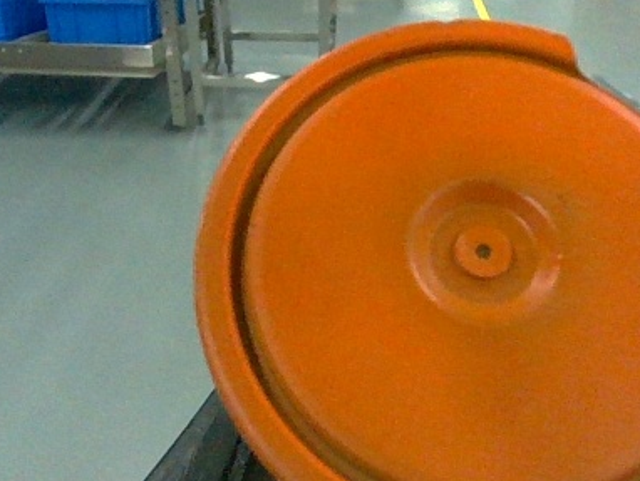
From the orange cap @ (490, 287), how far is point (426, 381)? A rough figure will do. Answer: 1cm
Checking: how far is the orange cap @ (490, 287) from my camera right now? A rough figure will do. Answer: 7cm
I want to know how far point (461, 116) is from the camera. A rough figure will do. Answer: 6cm
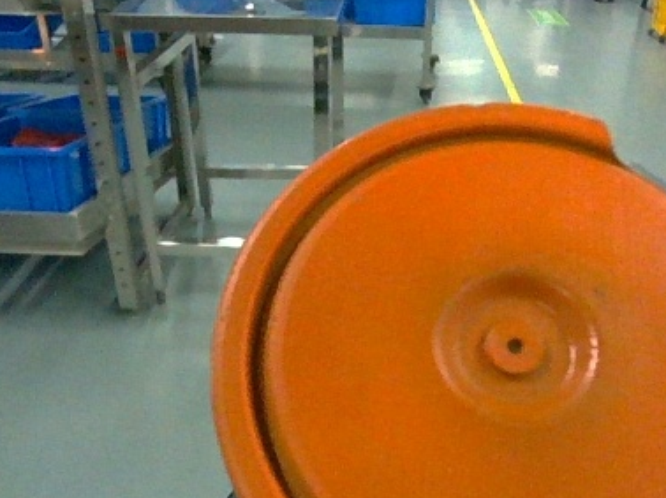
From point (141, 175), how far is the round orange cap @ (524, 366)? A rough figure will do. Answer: 180cm
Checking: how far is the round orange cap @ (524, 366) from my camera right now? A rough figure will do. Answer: 6cm
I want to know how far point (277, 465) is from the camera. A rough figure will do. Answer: 7cm
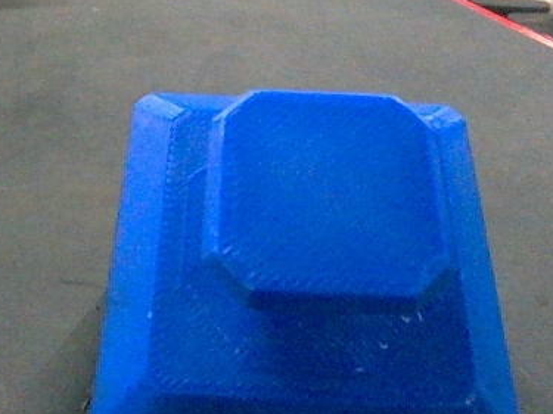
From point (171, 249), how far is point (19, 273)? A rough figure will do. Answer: 38cm
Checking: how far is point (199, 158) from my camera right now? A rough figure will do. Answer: 7cm
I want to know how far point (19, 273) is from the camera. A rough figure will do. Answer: 41cm
